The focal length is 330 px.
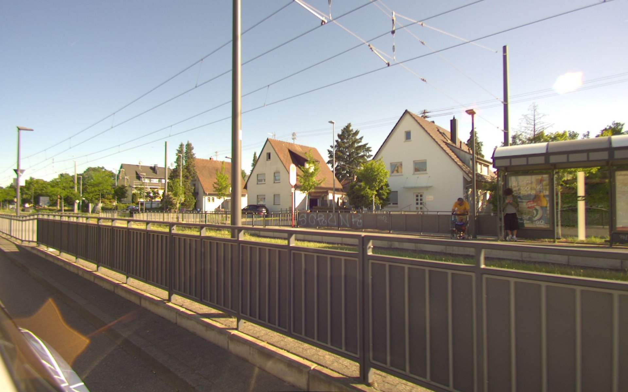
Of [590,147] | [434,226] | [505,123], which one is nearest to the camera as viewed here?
[590,147]

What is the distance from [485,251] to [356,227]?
6852 mm

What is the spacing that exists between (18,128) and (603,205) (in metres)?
27.7

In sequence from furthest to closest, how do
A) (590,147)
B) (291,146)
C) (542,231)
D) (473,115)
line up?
1. (291,146)
2. (473,115)
3. (542,231)
4. (590,147)

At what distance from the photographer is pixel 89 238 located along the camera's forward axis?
6331 millimetres

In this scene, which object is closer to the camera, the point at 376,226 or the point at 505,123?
the point at 376,226

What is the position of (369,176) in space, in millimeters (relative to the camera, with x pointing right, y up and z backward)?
(4101, 1187, -22272)

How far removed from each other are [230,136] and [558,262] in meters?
8.75

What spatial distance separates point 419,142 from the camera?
2861cm

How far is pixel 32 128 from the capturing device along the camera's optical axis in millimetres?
14259

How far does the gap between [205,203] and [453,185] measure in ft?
125

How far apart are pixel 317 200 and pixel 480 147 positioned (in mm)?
30135

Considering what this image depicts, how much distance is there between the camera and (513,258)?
8763 mm

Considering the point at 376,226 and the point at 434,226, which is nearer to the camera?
the point at 434,226

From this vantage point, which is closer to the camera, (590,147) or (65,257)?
(65,257)

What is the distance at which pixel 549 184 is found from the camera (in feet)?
35.0

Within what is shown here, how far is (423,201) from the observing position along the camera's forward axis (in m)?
28.4

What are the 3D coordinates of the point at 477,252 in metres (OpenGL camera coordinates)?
(4.94, -1.63, -9.56)

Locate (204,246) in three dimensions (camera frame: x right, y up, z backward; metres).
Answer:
(-3.66, -1.74, -11.37)

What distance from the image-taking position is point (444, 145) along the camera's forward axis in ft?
91.6

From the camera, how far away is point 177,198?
41.0 m

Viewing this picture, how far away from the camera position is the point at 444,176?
27.1 m

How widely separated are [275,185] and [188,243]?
28433 mm
